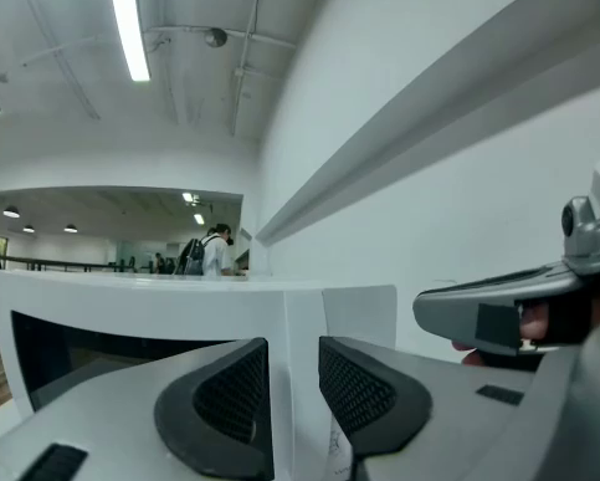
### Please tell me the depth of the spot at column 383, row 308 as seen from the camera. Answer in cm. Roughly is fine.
Estimated at 16 cm.

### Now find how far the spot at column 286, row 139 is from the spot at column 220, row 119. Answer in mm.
Around 1876 mm.

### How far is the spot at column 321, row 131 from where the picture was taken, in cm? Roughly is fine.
About 83 cm.

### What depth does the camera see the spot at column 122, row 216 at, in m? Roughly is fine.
Depth: 3.49 m.

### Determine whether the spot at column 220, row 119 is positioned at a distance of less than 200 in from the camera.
Yes

